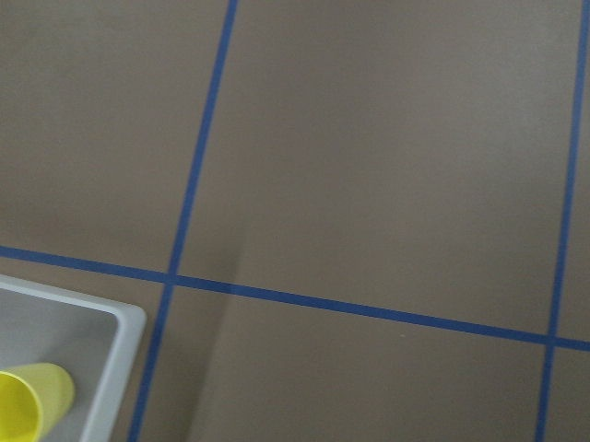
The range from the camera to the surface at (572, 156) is 47.7 cm.
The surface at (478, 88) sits 47.5 cm from the camera.
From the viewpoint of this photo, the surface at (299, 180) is 44.4 cm away.
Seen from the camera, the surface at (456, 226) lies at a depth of 45.5 cm.
